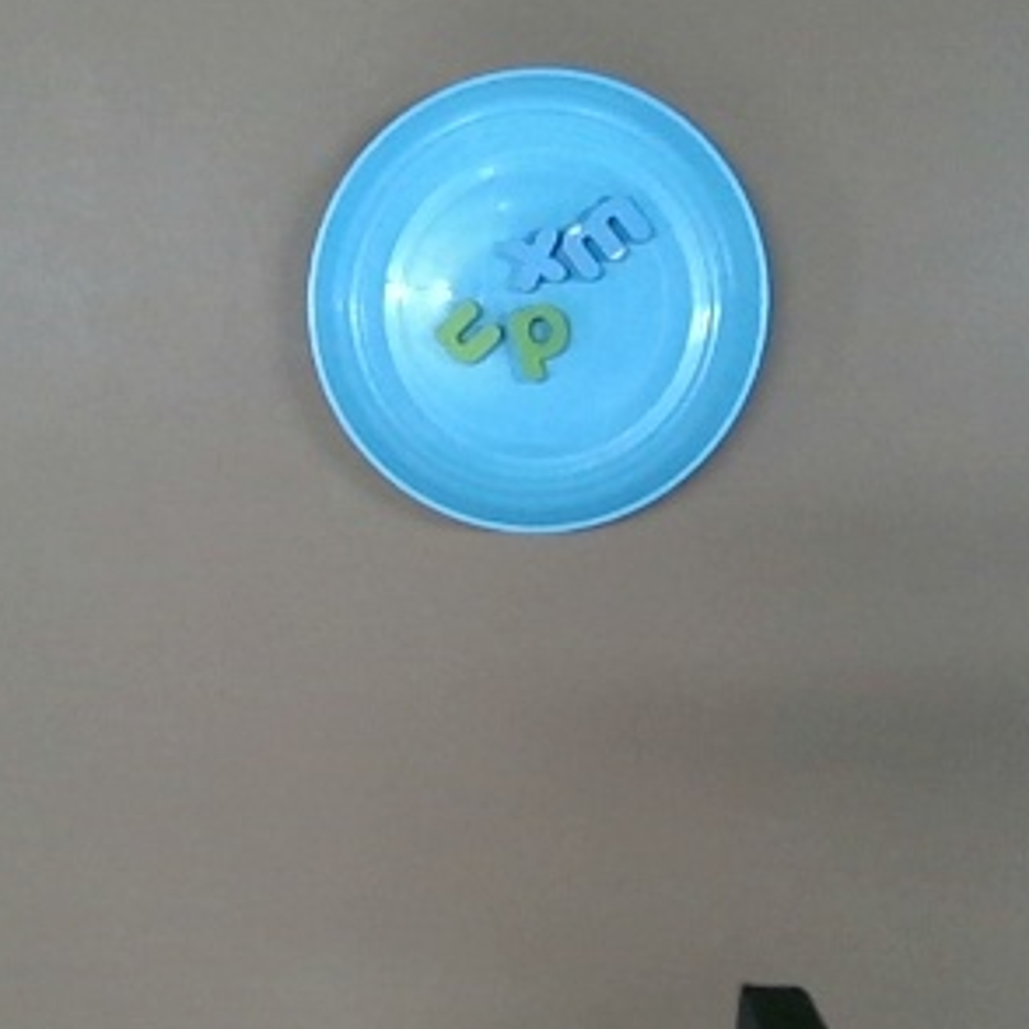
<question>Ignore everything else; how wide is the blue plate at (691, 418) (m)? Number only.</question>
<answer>0.201</answer>
